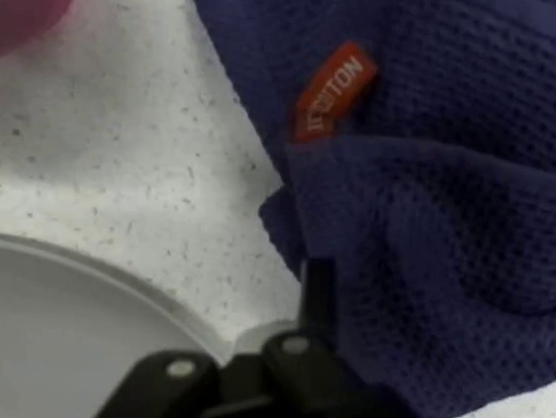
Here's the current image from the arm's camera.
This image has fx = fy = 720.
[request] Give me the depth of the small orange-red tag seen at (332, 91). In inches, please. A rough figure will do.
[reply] 8 inches
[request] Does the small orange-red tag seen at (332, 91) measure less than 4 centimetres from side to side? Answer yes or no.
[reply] Yes
